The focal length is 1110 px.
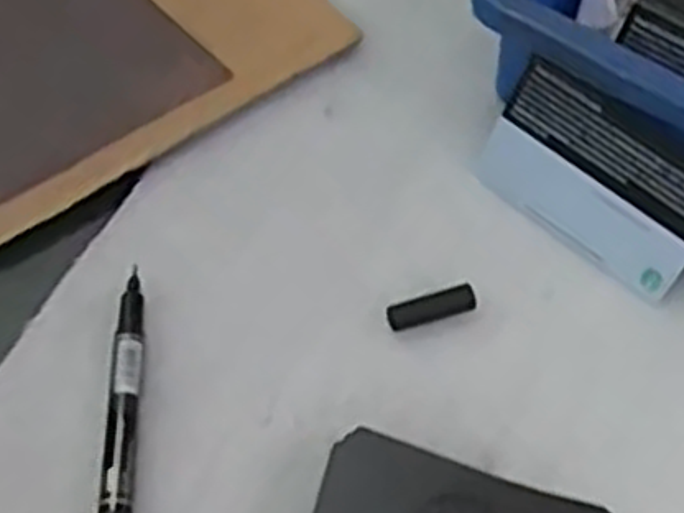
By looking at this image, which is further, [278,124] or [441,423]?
[278,124]

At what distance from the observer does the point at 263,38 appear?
0.431m

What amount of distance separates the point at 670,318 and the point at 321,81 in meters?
0.160

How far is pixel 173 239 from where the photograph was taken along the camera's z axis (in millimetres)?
397

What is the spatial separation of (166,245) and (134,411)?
0.065 m

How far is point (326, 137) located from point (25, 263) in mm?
118

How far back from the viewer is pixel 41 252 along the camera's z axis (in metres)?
0.400

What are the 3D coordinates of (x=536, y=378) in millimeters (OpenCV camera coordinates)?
(66, 42, 374)

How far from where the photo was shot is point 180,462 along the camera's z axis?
0.355 meters

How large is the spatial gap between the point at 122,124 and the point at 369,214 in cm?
10.0

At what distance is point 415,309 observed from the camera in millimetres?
379

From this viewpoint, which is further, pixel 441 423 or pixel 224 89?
pixel 224 89

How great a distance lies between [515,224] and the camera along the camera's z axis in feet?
1.311

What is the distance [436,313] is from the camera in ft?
1.247

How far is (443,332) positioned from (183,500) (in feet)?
0.340

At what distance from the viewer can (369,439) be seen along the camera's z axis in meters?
0.336

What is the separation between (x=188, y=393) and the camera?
1.213 ft

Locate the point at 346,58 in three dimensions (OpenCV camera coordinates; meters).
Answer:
(0.002, -0.077, 0.438)

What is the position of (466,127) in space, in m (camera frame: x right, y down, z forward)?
(0.047, -0.048, 0.417)

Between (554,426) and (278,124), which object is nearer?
(554,426)

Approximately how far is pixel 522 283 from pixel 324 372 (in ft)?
0.254
